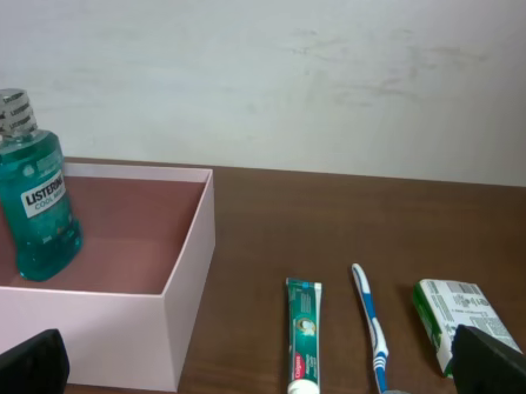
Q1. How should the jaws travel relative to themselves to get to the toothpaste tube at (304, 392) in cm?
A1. 3.6 right, 14.6 down and 11.0 forward

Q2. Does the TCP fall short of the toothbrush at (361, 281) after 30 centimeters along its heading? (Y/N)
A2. N

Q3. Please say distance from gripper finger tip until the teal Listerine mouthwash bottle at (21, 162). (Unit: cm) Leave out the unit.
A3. 30.4

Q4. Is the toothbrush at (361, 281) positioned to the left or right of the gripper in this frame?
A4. right

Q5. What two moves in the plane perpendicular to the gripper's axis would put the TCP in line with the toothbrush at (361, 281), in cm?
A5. 10.7 right and 14.5 down

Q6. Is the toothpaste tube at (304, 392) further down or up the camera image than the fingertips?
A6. down

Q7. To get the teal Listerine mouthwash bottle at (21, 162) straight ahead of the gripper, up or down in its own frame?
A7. down

